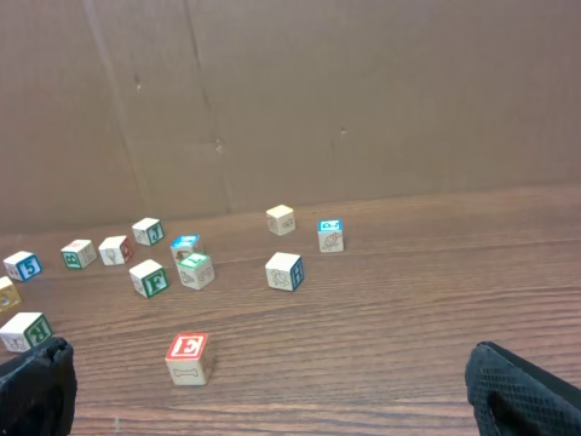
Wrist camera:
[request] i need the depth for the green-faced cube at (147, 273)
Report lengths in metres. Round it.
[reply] approximately 0.46 m
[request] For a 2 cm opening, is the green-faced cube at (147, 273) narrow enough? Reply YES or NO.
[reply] NO
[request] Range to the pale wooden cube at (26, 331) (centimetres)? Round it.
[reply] approximately 39 cm
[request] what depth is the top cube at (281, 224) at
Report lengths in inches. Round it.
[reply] approximately 22 in
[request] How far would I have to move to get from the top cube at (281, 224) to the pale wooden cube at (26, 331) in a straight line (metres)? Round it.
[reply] approximately 0.32 m
